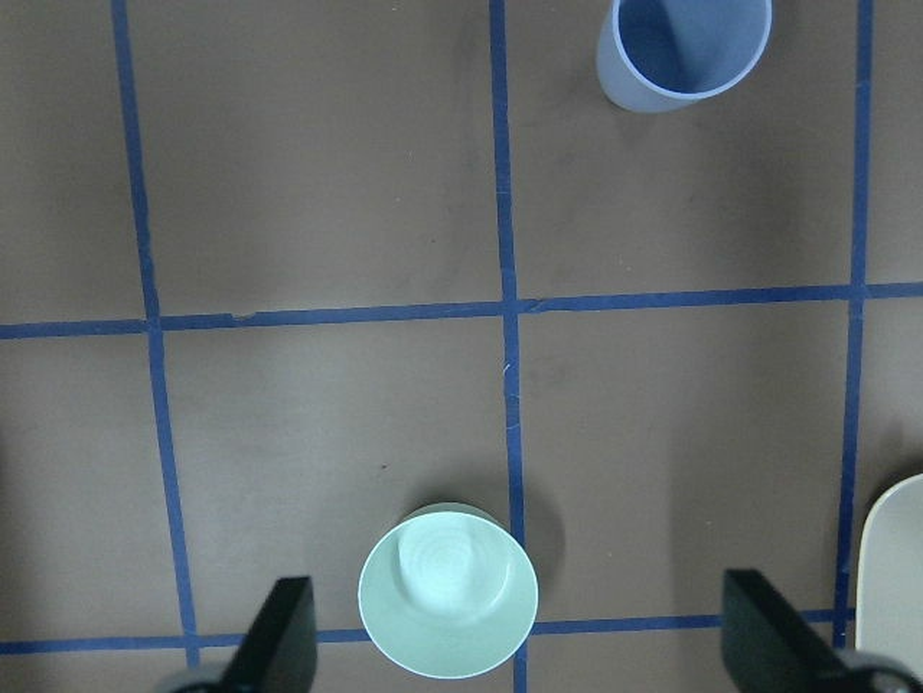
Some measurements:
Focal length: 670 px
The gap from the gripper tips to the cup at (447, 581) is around 14in.
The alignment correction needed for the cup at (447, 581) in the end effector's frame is 1in to the left and 6in down.
